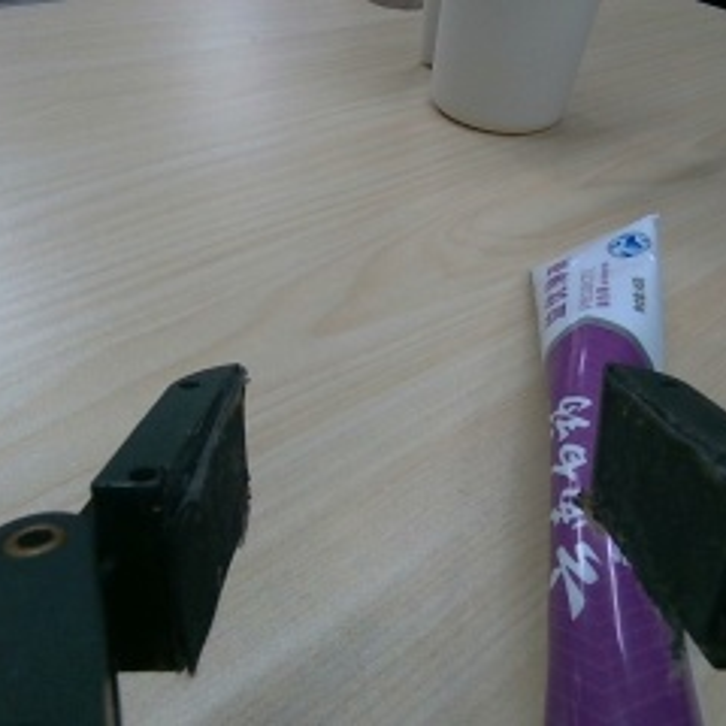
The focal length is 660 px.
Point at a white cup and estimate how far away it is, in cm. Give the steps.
Pixel: (509, 40)
Endpoints: (434, 66), (576, 66)
Size in pixels = 576 - 434 = 142 px
Physical size ≈ 6.7 cm
Depth = focal length * physical size / size in pixels = 660 * 6.7 / 142 = 31.1 cm
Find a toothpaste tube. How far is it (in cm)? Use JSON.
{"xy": [621, 682], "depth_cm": 10.7}
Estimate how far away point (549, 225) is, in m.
0.265
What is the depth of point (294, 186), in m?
0.269
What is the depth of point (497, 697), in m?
0.132
